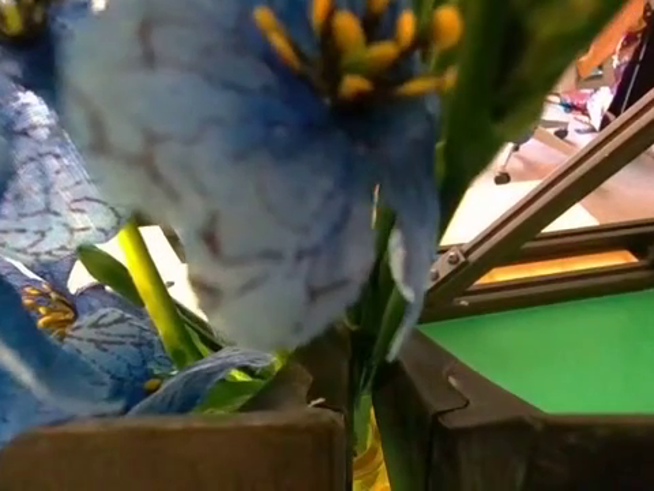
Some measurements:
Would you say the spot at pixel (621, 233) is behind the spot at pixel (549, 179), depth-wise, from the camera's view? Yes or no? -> Yes.
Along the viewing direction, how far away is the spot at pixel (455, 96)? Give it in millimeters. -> Roughly 68 millimeters.
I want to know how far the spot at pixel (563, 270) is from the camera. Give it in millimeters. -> Roughly 388 millimeters.
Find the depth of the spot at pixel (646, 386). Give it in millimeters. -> Roughly 309 millimeters.
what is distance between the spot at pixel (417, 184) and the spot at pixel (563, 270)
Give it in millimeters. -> Roughly 371 millimeters.
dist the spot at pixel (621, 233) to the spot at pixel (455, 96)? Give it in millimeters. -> Roughly 427 millimeters.
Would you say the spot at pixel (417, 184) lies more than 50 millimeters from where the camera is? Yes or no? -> Yes.
